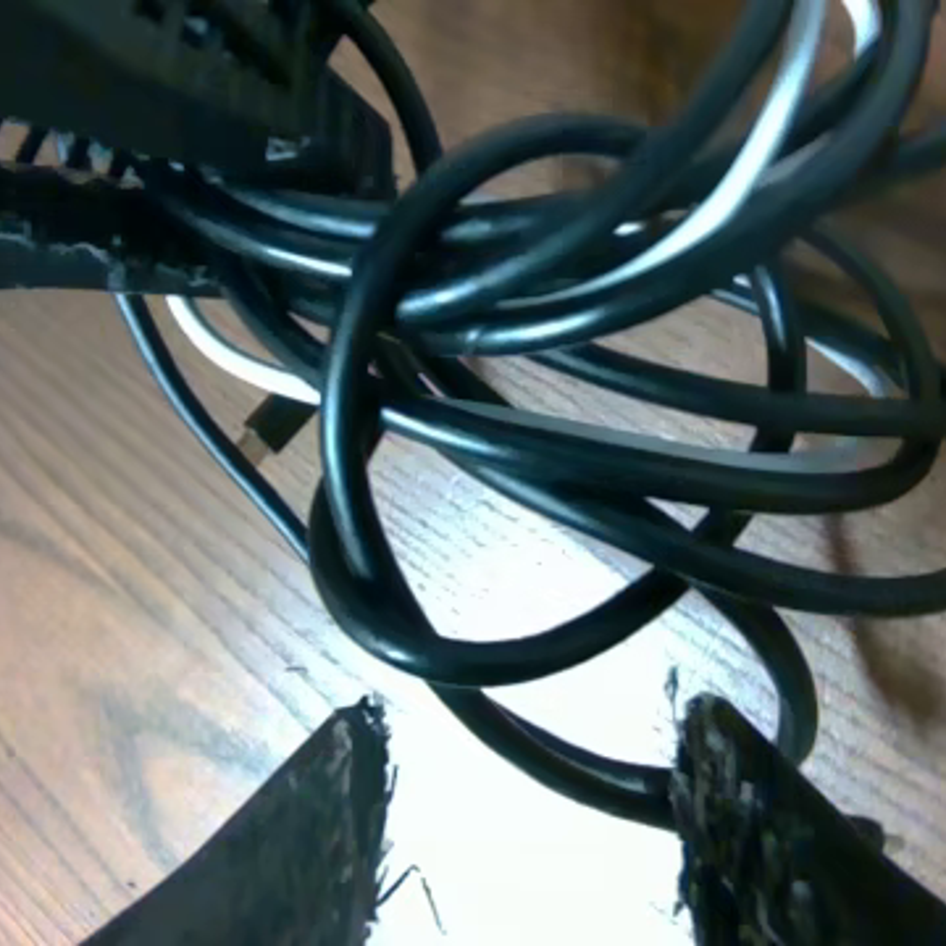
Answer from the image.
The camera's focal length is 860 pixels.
Is 2 cm more than the distance from the fingertips to the black coil at (424,274)? (Y/N) N
